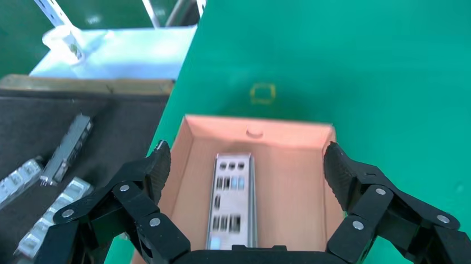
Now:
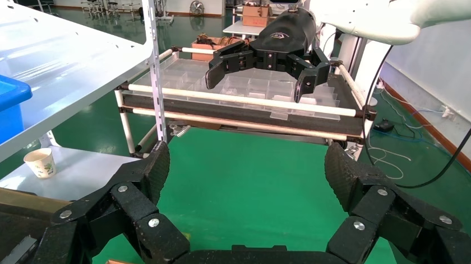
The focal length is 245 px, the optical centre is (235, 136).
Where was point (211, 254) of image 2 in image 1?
on the gripper
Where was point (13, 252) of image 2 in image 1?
[68, 134]
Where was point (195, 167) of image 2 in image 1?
[258, 14]
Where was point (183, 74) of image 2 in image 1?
out of view
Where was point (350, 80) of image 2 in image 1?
out of view
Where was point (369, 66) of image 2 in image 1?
out of view
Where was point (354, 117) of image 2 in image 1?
out of view
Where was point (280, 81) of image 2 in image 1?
out of view
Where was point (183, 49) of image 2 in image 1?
out of view
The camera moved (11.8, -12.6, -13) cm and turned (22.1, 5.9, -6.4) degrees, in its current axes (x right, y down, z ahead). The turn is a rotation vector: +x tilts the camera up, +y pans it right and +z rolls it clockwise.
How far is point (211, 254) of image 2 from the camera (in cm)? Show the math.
Same point in image 1: it moves with the camera, so can't triangulate
Depth ≈ 7.2 cm
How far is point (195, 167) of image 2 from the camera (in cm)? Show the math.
Same point in image 1: (258, 14)
Lens distortion: small
With the camera's turn undone = (258, 14) rotated by (-22.1, -5.9, 6.4) degrees = (238, 119)
Parallax in y = 119 - 167 = -48 px
Pixels from centre = 119 - 136 = -17 px
Depth = (focal length × move down - pixels from centre × move ahead) / parallax = (245 × (-12.6) - (-17) × (-13)) / (-48) = (-3087 - 221) / (-48) = -3308 / (-48) = 68.9 cm
